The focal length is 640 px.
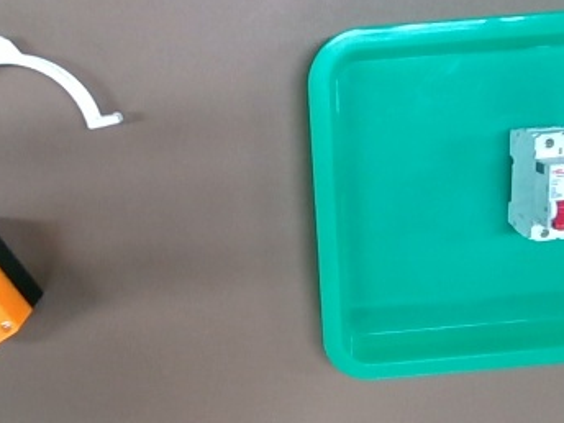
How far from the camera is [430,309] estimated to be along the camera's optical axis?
51.1 centimetres

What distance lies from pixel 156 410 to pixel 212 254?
5.79 inches

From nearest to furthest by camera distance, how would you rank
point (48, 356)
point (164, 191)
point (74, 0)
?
1. point (74, 0)
2. point (164, 191)
3. point (48, 356)

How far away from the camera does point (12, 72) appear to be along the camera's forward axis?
0.441 metres

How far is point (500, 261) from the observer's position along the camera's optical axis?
1.654 ft

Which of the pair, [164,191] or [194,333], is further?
[194,333]

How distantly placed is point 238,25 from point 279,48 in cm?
3.3

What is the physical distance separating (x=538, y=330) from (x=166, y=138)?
0.328 m

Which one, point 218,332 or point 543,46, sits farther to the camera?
point 218,332

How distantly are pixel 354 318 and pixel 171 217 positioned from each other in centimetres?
16.5

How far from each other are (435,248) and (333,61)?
0.556 ft

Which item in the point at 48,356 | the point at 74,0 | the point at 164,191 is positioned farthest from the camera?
the point at 48,356

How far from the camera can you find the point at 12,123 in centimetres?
45.1

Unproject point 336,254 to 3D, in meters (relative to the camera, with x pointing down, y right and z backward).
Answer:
(0.032, 0.039, -0.464)

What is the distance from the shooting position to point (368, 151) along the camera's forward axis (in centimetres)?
47.3

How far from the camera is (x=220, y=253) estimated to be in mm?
489

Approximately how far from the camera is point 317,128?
17.37 inches

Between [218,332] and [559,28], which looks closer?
[559,28]

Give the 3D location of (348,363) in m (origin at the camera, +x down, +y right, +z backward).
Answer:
(0.117, 0.051, -0.492)

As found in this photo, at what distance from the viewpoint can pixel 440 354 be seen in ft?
1.641

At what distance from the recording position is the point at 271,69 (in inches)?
17.81

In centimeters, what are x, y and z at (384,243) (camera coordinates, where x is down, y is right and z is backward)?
(2.5, 7.9, -49.4)

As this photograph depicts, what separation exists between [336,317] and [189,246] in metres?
0.124
